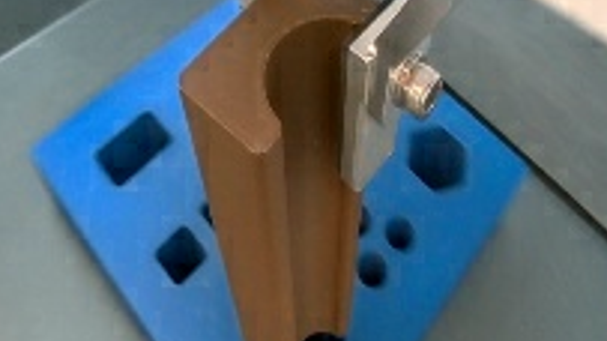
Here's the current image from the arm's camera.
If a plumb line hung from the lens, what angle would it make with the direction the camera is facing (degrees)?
roughly 39 deg
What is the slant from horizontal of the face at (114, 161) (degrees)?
roughly 88 deg
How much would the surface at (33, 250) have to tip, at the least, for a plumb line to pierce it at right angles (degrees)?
roughly 0 deg
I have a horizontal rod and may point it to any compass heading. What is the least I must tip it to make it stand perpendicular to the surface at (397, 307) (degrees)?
roughly 90 deg
